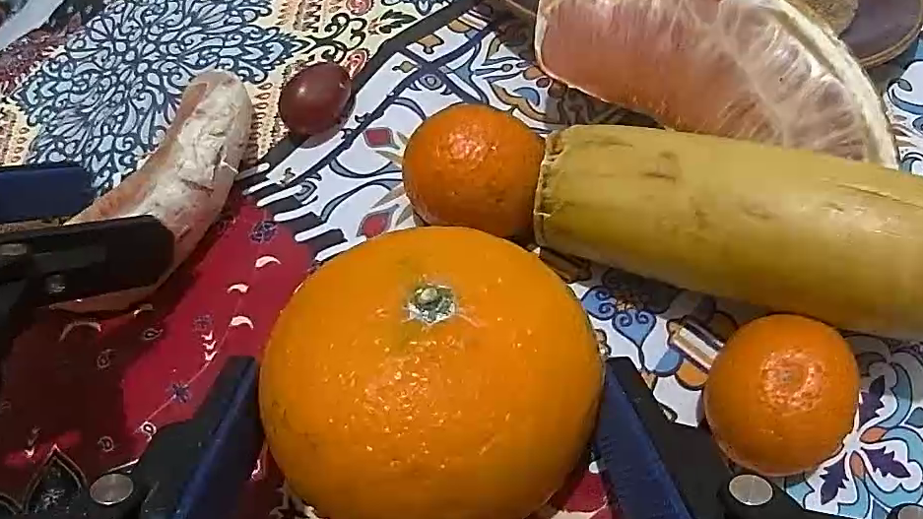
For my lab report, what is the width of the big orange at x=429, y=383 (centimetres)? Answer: It's about 5.7cm across.
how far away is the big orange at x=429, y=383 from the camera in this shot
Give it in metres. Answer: About 0.089m from the camera.
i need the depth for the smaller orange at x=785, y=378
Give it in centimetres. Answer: I'd estimate 9.8cm.
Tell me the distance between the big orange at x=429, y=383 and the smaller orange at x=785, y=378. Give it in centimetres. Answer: I'd say 6.8cm.
